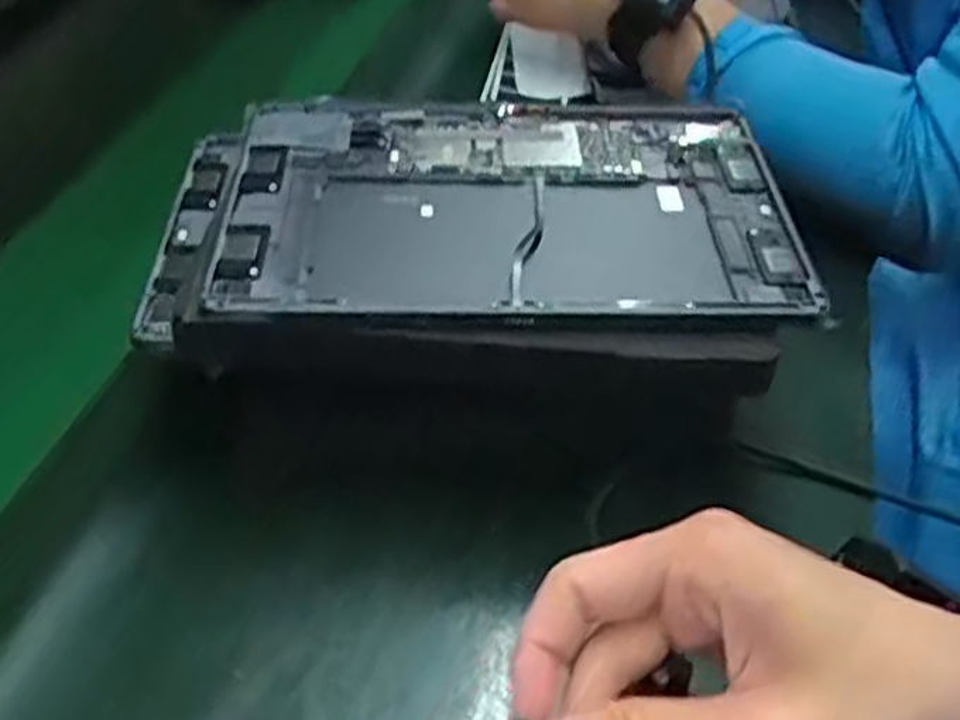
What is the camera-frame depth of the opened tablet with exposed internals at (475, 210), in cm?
44.9
